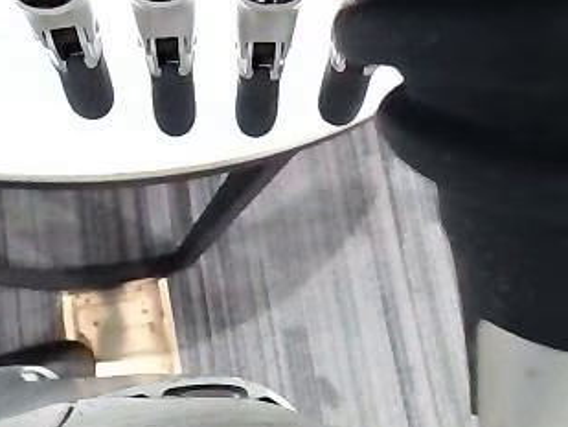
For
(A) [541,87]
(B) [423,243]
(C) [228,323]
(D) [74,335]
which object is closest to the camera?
(A) [541,87]

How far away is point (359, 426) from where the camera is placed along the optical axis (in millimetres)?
620

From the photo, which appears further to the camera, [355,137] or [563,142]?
[355,137]

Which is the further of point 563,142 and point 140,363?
point 140,363

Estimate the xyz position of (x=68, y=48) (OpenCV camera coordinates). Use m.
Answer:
(-0.056, -0.043, 0.145)

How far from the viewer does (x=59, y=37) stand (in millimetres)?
138

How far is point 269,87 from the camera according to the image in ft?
0.587

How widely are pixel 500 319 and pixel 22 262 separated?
556 mm

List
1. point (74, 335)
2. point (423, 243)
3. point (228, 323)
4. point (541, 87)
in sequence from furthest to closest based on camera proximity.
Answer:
1. point (423, 243)
2. point (228, 323)
3. point (74, 335)
4. point (541, 87)

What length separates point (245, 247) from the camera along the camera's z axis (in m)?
0.637

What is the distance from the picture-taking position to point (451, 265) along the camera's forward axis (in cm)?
71.9

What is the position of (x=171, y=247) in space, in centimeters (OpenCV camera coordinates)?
(-12.5, 3.8, 60.7)

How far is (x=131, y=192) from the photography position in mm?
612

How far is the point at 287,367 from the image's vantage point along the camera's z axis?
2.009 feet

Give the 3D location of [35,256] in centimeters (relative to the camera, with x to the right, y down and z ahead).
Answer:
(-26.0, 4.5, 55.7)

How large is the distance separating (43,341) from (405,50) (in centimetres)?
55.5

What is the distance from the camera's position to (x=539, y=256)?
0.073 meters

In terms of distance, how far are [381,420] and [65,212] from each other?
0.424m

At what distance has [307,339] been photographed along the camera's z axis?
0.628m

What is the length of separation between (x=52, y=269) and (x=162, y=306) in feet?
0.401

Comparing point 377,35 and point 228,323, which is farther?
point 228,323

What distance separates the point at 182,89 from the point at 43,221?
45.4 centimetres

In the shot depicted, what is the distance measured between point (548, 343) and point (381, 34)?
50mm
